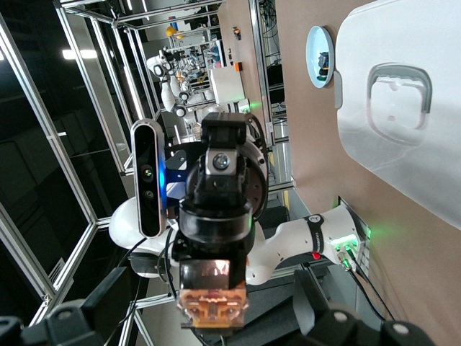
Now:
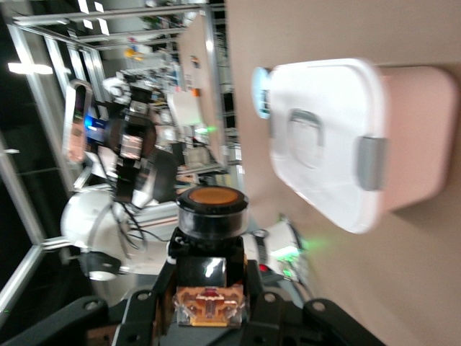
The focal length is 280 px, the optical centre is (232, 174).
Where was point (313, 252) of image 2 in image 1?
[378, 241]
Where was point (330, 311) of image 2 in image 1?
on the gripper
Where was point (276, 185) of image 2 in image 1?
[334, 164]
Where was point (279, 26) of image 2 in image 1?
out of view
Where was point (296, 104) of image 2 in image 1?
[385, 57]
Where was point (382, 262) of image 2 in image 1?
out of view
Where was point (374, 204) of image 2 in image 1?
out of view
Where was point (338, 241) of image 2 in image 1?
[418, 232]
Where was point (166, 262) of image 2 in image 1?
on the gripper
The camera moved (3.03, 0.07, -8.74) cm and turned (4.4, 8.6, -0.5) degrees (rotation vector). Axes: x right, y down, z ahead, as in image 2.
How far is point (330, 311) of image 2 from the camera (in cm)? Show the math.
Same point in image 1: it moves with the camera, so can't triangulate
Depth by eye ~ 10.6 cm
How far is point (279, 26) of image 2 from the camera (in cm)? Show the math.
Same point in image 1: out of view, so can't triangulate
Depth by eye ~ 82.2 cm
